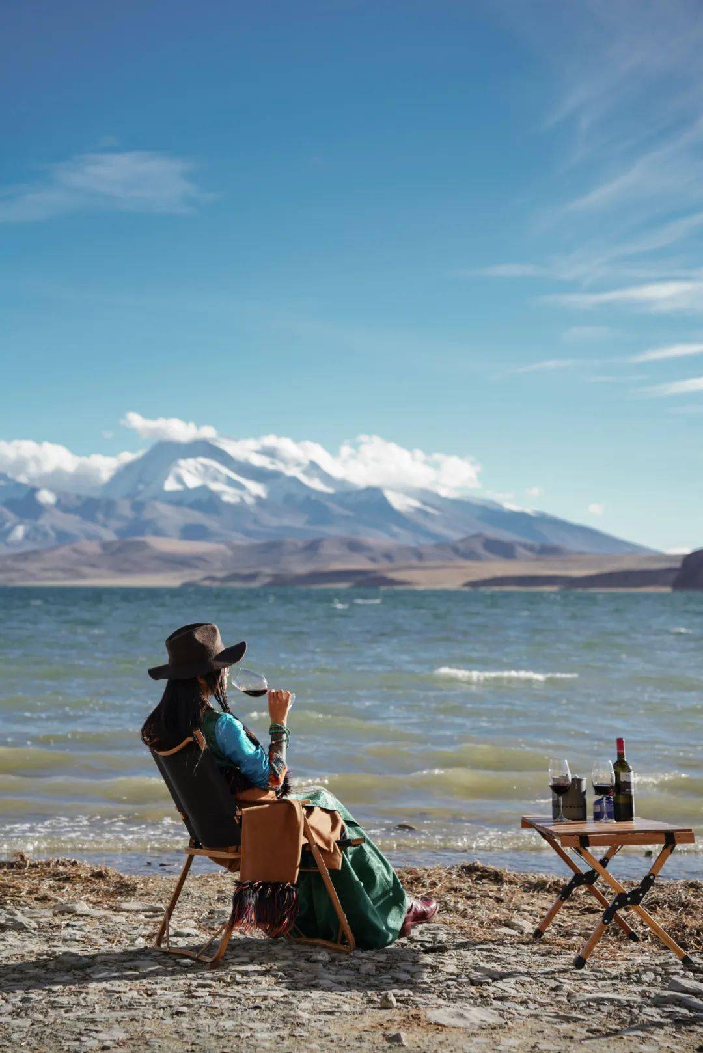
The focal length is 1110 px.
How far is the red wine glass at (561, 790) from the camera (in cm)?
603.9
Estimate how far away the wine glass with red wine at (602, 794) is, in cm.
607.8
